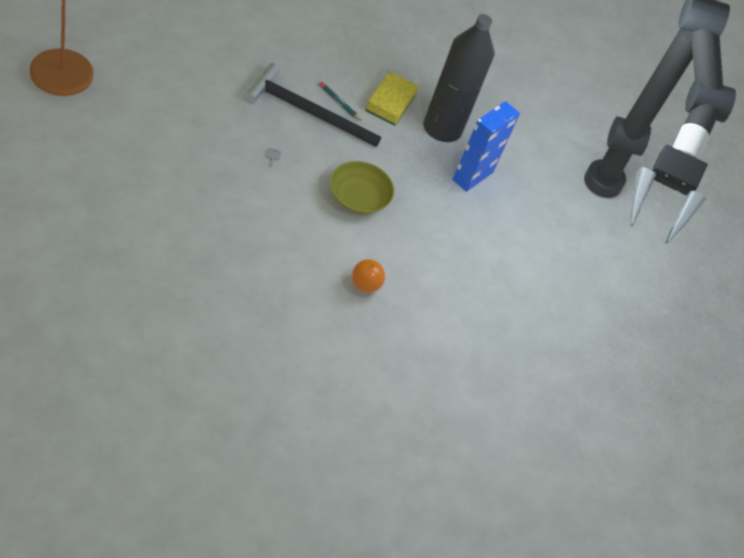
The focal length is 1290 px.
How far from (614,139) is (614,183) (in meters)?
0.133

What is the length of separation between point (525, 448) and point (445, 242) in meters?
0.469

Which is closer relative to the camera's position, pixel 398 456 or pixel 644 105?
pixel 398 456

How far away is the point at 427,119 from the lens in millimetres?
2721

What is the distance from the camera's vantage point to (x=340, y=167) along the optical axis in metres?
2.582

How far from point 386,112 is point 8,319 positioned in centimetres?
91.0

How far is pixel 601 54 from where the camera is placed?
3.012 metres

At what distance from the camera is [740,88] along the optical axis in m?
3.050

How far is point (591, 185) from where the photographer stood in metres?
2.727

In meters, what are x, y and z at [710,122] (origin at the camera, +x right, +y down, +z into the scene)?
(0.613, -0.283, 2.336)

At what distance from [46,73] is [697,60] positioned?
49.60 inches

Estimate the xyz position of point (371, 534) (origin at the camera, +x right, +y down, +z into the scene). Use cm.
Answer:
(-0.1, 42.6, 215.8)

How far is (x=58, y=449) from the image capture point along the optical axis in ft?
6.964

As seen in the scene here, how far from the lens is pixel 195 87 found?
104.95 inches

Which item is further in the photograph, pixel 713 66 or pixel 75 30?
pixel 75 30

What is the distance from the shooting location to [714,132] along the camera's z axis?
293.9 cm

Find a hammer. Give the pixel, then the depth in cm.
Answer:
(306, 105), 267.5 cm

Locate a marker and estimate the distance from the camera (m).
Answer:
[339,100], 2.720 m

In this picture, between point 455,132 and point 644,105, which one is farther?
point 455,132
